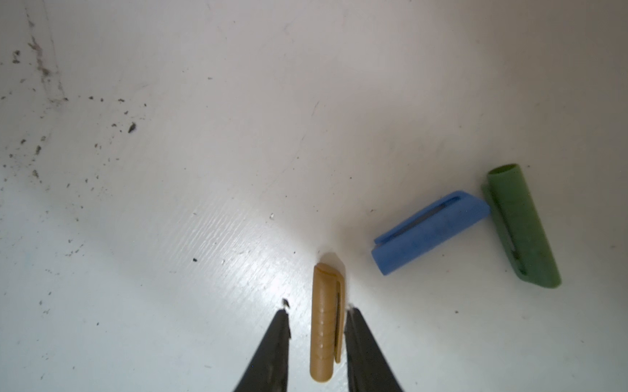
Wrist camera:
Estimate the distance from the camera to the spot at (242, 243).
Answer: Approx. 5.4 inches.
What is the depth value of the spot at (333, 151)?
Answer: Approx. 5.0 inches.
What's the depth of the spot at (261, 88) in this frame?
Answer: Approx. 4.9 inches.
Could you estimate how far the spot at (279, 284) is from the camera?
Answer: Approx. 5.5 inches.
